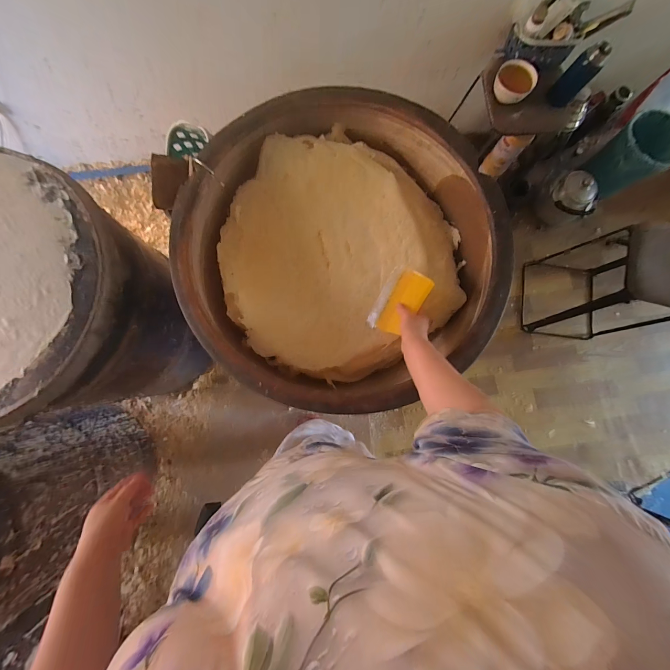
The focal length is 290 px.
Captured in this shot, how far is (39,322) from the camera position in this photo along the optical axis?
1.858ft

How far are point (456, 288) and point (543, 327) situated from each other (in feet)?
2.895

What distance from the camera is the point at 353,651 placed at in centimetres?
15.2

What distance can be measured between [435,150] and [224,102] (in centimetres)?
94.6

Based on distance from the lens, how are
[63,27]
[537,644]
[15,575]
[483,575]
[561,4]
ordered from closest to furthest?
[537,644], [483,575], [15,575], [63,27], [561,4]

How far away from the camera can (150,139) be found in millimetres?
1197

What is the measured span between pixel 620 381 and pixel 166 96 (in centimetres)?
211.6

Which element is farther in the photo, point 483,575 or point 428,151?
point 428,151

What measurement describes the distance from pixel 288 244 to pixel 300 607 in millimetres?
660

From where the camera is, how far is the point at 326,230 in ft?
2.383

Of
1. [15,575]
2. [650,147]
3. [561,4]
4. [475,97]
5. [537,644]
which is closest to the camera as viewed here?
[537,644]

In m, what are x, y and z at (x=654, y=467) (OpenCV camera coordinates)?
(1.241, 0.515, 1.141)

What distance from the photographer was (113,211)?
4.266 feet

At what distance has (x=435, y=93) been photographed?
1179 millimetres

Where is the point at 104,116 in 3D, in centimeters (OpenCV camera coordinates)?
(-84.2, -79.8, 107.1)

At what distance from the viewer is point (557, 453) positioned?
47.59 inches

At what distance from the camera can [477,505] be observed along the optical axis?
19.4 cm

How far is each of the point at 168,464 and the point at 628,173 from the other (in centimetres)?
266.9

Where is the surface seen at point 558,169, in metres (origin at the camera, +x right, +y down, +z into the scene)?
(1.162, -0.862, 1.524)

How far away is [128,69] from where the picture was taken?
0.944 metres

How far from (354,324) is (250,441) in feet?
2.791

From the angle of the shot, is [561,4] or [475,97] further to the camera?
[475,97]

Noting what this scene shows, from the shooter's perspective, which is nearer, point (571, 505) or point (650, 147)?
point (571, 505)
